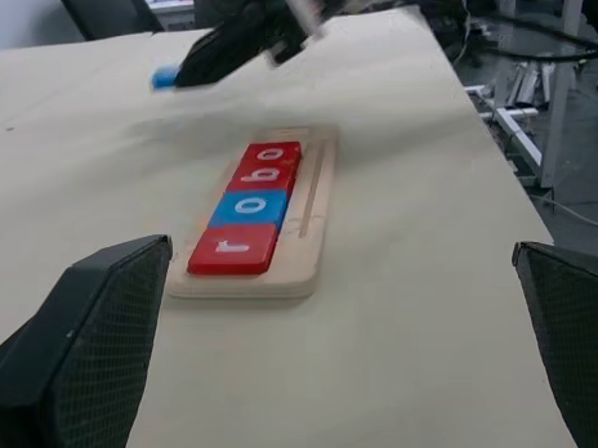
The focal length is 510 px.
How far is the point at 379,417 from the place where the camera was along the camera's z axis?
0.137 metres

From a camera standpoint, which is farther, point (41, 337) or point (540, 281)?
point (540, 281)

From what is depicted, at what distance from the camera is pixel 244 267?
194 millimetres

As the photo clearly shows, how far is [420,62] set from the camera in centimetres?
45.3

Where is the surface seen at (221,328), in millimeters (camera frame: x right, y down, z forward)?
(-27, 37, 178)

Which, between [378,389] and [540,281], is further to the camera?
[378,389]

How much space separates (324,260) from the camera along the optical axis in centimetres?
20.7

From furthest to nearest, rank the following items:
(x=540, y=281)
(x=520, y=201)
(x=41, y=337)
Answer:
1. (x=520, y=201)
2. (x=540, y=281)
3. (x=41, y=337)

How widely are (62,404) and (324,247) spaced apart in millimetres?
161

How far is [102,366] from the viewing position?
6.9 centimetres

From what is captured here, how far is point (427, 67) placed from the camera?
1.430 feet

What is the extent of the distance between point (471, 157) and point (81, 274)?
0.241 m

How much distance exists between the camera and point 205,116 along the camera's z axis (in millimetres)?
376

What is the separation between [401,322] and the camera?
0.556ft

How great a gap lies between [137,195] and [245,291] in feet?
0.387

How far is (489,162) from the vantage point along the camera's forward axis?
0.269 meters

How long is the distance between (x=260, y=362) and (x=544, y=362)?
91 mm

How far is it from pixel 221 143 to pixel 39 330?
271mm

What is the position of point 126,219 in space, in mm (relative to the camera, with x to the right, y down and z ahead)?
(-86, -2, 256)

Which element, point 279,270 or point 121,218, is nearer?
point 279,270

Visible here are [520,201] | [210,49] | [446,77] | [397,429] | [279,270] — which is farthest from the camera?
[446,77]

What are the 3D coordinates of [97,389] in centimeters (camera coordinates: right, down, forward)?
(-2.7, 2.2, 6.7)

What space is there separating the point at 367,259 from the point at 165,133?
209 mm
